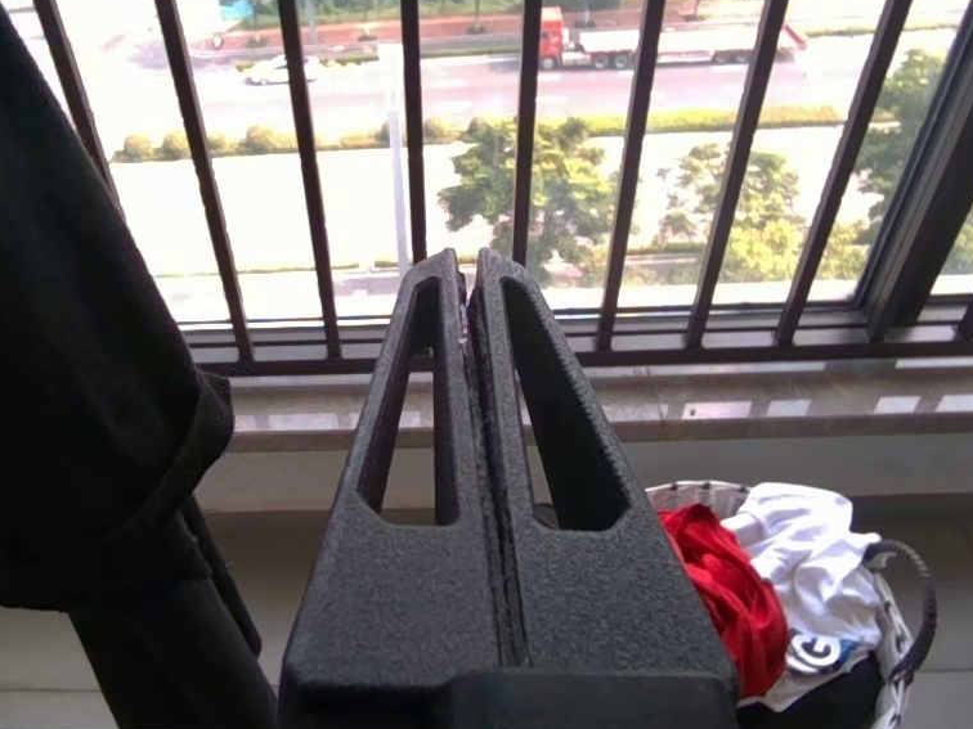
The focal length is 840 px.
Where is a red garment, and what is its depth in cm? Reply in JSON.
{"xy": [741, 602], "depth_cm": 80.5}
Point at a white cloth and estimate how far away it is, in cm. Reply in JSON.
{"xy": [793, 518], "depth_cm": 91.3}
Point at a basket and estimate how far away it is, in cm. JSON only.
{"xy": [901, 651], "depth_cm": 81.6}
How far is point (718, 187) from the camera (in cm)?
102.1
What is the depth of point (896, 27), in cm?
86.9
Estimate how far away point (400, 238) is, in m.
1.079
